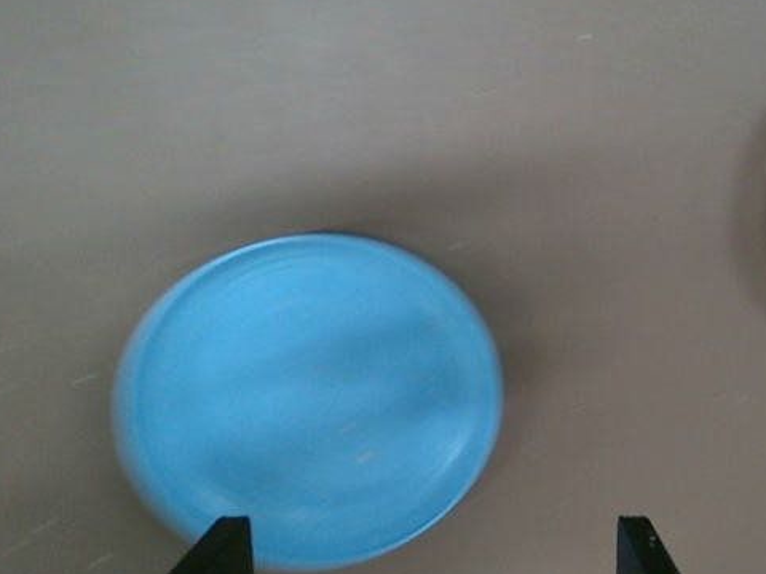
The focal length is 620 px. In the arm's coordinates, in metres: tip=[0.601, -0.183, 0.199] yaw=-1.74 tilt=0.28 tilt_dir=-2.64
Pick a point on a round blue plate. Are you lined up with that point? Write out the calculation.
Round blue plate: pixel (308, 401)
Spot straight below the gripper: (396, 306)
Error right in the picture ~ -0.054 m
Error up in the picture ~ -0.054 m
Picture right, in the arm's axes = (cos(yaw), sin(yaw)) = (cos(-1.74), sin(-1.74)) = (-0.168, -0.986)
Picture up, in the arm's axes = (-sin(yaw), cos(yaw)) = (0.986, -0.168)
Move = error right * picture right + error up * picture up = -0.054 * (-0.168, -0.986) + (-0.054) * (0.986, -0.168) = (-0.044, 0.062) m
Target = tip + move = (0.601, -0.183) + (-0.044, 0.062) = (0.557, -0.121) m
Length of the move = sqrt((-0.044)**2 + 0.062**2) = 0.076 m
Lined up (within 0.02 m)? 0.076 >= 0.02, so no
